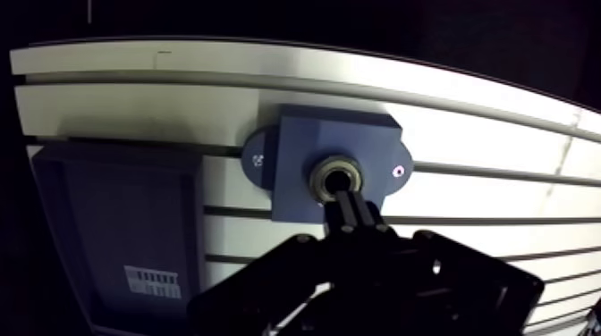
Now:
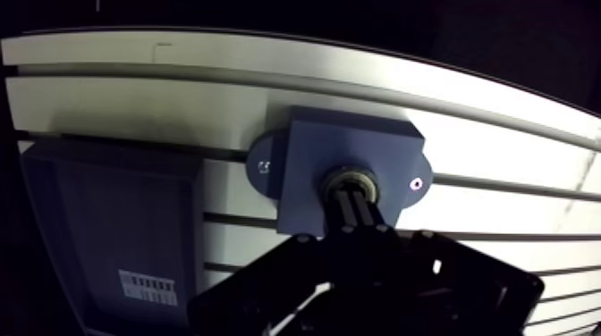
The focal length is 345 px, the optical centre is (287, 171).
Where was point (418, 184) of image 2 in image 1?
[400, 172]
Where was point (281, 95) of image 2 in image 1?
[271, 94]
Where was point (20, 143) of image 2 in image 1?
[28, 147]
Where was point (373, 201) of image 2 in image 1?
[357, 188]
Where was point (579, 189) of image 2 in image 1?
[558, 173]
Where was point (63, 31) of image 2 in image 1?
[69, 42]
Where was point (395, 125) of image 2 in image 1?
[375, 118]
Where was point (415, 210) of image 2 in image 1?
[398, 196]
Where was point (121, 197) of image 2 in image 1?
[126, 194]
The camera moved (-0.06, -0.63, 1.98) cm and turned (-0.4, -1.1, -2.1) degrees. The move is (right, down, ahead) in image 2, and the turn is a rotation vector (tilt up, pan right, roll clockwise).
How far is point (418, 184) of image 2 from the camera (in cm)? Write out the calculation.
In image 1: (400, 172)
Lens distortion: too large to triangulate
Depth: about 21.1 cm
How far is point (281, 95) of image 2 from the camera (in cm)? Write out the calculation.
In image 1: (271, 94)
Lens distortion: small
Corrected for the turn = (271, 94) rotated by (0.4, 1.1, 2.1) degrees = (280, 91)
Parallax in y = 91 - 95 = -4 px, too small to triangulate
Depth: about 19.1 cm
